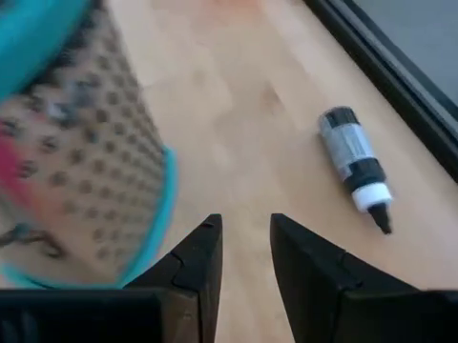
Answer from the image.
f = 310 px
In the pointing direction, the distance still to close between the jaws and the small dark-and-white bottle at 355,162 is 6.0 in.
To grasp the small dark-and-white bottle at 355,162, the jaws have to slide right.
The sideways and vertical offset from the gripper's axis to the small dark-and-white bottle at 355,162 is 4.2 in right and 1.1 in down.
